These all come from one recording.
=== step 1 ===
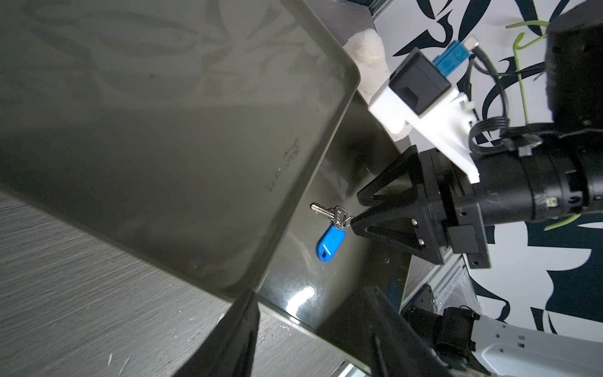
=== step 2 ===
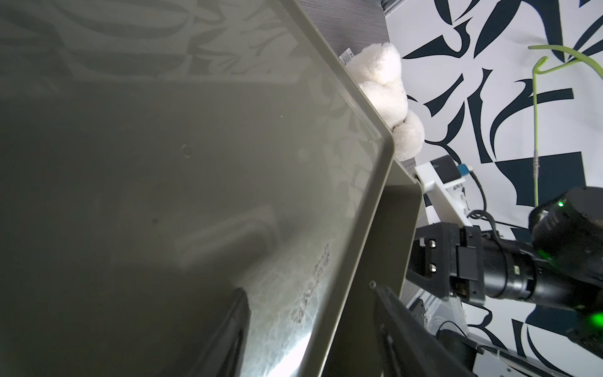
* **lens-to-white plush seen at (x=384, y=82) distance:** 362 mm
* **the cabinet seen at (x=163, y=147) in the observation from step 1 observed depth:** 108 mm
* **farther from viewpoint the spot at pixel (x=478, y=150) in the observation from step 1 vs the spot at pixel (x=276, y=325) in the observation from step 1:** The spot at pixel (x=276, y=325) in the observation from step 1
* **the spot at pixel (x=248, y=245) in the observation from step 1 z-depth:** 123 mm
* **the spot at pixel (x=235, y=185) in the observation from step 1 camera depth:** 125 mm
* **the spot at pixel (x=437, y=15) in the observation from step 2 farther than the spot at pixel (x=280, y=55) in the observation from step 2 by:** 435 mm
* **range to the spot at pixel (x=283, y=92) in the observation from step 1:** 154 mm
